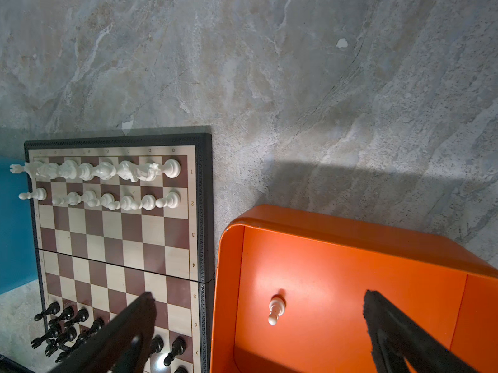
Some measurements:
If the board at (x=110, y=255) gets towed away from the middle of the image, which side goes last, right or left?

right

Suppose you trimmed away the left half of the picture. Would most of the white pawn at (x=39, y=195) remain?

no

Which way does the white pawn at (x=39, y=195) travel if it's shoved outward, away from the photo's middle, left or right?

left

